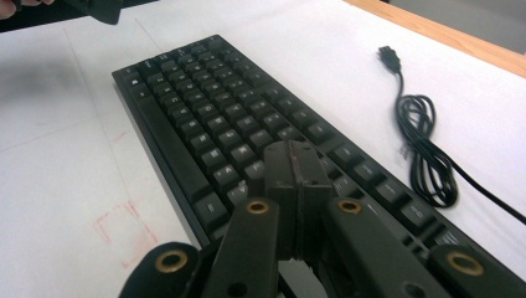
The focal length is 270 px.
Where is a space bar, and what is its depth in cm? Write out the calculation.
Position in the image: (192, 181)
Edge pixels: (163, 154), (182, 142)
Size in the image = √((182 − 163)² + (154 − 142)²) = 22 px
Real size ≈ 1.6 cm
Depth = focal length × real size ÷ size in the image = 270 × 1.6 ÷ 22 = 19.6 cm
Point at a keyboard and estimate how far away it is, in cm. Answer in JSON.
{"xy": [212, 108], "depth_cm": 22.6}
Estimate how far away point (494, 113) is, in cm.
24.9
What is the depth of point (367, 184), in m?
0.172
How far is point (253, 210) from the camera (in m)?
0.071
